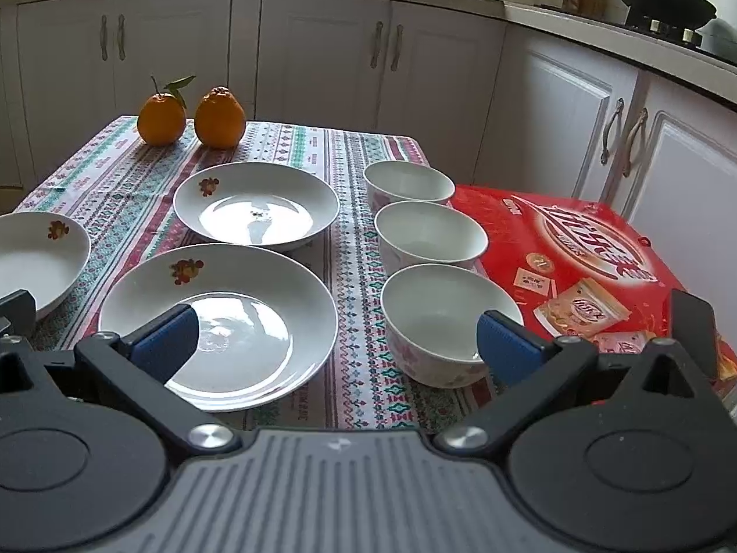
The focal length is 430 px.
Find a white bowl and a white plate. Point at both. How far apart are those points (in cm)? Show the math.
White bowl: at (433, 304), depth ≈ 34.8 cm
White plate: at (274, 207), depth ≈ 50.4 cm
Difference in the image plane ≈ 17.4 cm
Depth difference = 50.4 - 34.8 = 15.6 cm
Distance = sqrt(difference in the image plane^2 + depth difference^2) = sqrt(17.4^2 + 15.6^2) = 23.4 cm
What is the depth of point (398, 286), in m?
0.337
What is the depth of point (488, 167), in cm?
135.1
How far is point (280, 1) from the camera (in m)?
1.120
